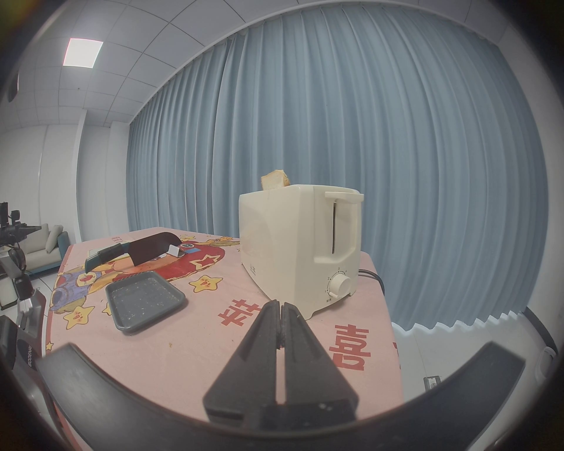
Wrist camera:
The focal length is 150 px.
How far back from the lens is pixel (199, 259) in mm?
360
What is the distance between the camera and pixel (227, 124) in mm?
1109
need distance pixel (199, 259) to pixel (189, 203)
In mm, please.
1282
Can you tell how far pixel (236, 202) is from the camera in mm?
1158
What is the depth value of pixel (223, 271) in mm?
305
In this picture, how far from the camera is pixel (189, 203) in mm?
1378
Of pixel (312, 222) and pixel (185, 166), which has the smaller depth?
pixel (312, 222)
